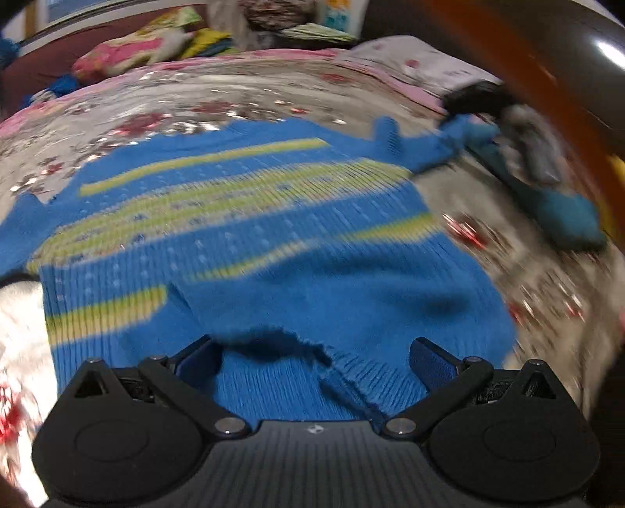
how much behind the surface at column 335, row 370 is the bedspread seen at column 156, row 102
Give it in millimetres. Answer in a sentence.
The distance from the camera to the bedspread seen at column 156, row 102 minus the distance to the surface at column 335, row 370 comes out to 290 mm.

Compare the depth of the small blue knit sweater seen at column 274, row 235 and the surface at column 315, row 92. Which is farther? Answer in a sentence.
Comparing the surface at column 315, row 92 and the small blue knit sweater seen at column 274, row 235, the more distant object is the surface at column 315, row 92.

Let me know the depth of the surface at column 143, row 152. Give it in millimetres. Answer in a sentence.
The z-distance from the camera to the surface at column 143, row 152 is 266 mm.

How far from the camera would you say the surface at column 226, row 210 is, in millimetres? Answer in a sentence.
The distance between the lens and the surface at column 226, row 210 is 213 mm.

Is it more than 90 mm from the camera to the surface at column 564, row 306? Return a boolean.
True

Report the depth value at the surface at column 317, row 209. Give it in millimetres. Answer in a sentence.
The surface at column 317, row 209 appears at a camera distance of 233 mm.

What's the camera depth reading for the surface at column 345, row 238, in millimetres? Answer in a sentence.
Seen from the camera, the surface at column 345, row 238 lies at a depth of 219 mm.

